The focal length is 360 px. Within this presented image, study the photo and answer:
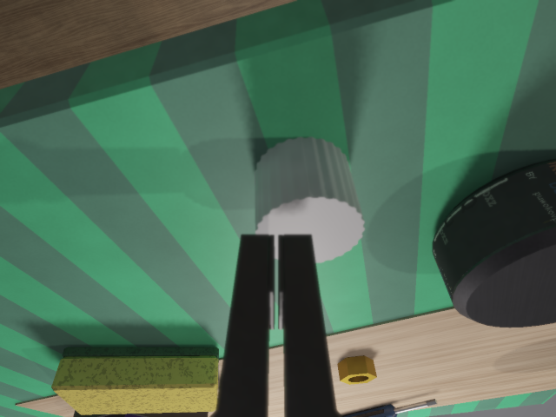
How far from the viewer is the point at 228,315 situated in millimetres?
227

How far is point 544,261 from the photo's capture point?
0.129 metres

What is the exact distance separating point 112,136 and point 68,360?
19.1 centimetres

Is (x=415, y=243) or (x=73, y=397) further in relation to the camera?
(x=73, y=397)

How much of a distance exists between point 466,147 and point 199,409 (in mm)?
268

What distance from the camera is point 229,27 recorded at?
117 mm

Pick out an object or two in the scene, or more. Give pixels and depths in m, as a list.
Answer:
- can (503,249): 0.129 m
- screwdriver (390,409): 0.401 m
- cap (308,196): 0.107 m
- nut (356,368): 0.282 m
- sponge (138,380): 0.238 m

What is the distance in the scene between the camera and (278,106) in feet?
0.382

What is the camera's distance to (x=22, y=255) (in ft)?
0.556

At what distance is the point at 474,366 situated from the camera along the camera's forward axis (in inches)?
12.71

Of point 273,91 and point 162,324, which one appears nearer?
point 273,91

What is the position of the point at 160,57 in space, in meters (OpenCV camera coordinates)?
(-0.038, -0.048, 0.116)

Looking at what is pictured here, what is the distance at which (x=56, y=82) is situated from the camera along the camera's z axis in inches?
4.93

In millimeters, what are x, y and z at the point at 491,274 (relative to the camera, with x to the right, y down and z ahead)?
(80, 25, 135)

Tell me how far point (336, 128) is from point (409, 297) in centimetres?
14.0

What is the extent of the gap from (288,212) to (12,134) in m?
0.095

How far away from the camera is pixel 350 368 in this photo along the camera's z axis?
0.283m
